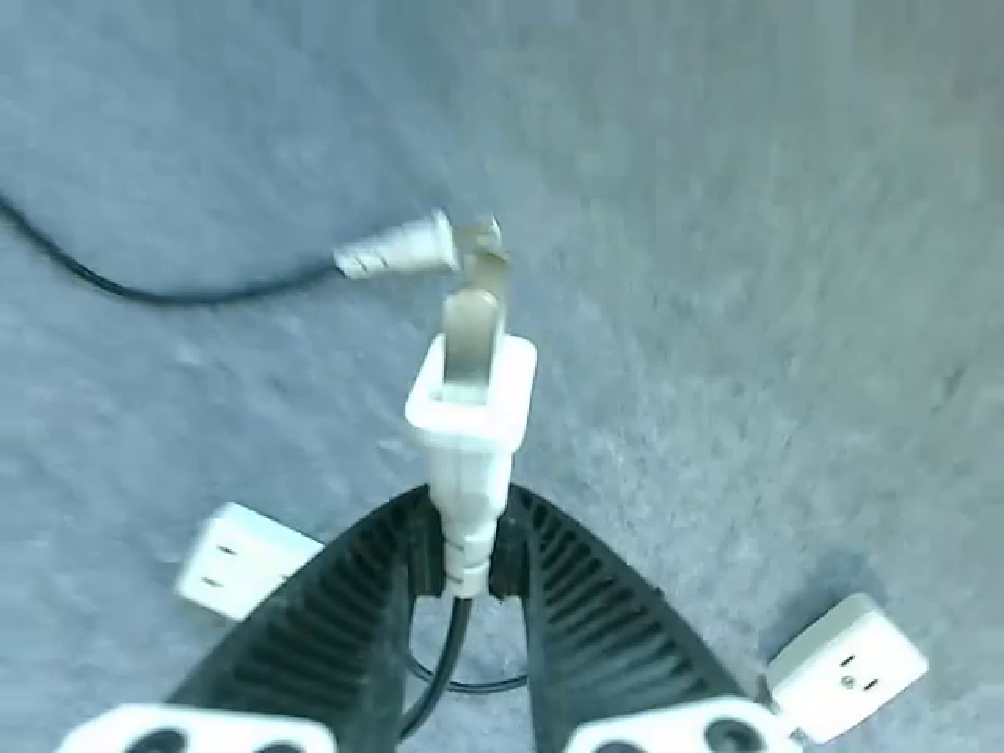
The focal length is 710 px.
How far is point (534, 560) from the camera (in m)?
0.109
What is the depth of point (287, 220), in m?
0.233
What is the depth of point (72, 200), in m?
0.226
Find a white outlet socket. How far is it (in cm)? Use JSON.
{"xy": [236, 560], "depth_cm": 23.2}
